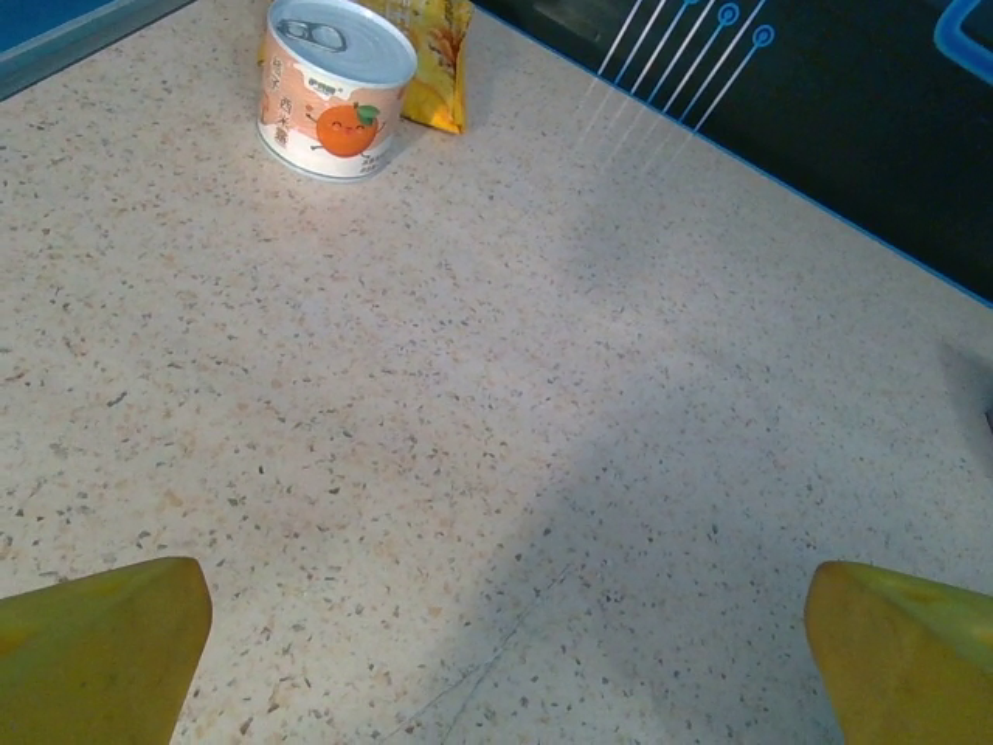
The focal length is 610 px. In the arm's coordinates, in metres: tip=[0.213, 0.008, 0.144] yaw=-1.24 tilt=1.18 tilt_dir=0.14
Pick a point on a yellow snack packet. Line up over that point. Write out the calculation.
Yellow snack packet: at (435, 62)
Going straight down, the gripper lands at: (333, 717)
Gap right in the image ≈ -0.007 m (as if seen from straight overhead; perspective puts the point's pixel right of the landing spot)
Gap up in the image ≈ 0.367 m
Image right, in the arm's axes = (cos(yaw), sin(yaw)) = (cos(-1.24), sin(-1.24)) = (0.325, -0.946)
Image up, in the arm's axes = (-sin(yaw), cos(yaw)) = (0.946, 0.325)
Move = gap right × image right + gap up × image up = -0.007 × (0.325, -0.946) + 0.367 × (0.946, 0.325) = (0.345, 0.126) m
Goal = tip + move = (0.213, 0.008) + (0.345, 0.126) = (0.558, 0.134) m
Distance to move = √(0.345² + 0.126²) = 0.367 m
Lined up before the move (within 0.02 m)? 0.367 ≥ 0.02, so no
